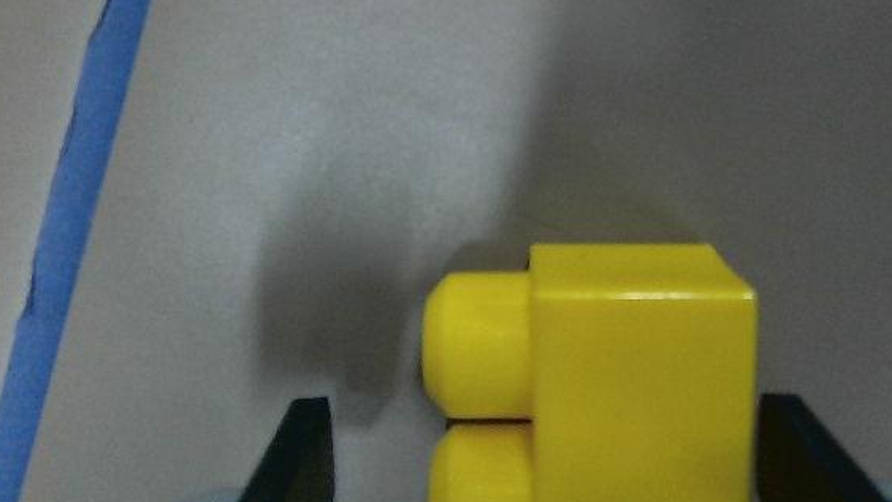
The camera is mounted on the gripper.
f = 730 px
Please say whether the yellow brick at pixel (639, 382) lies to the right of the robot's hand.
yes
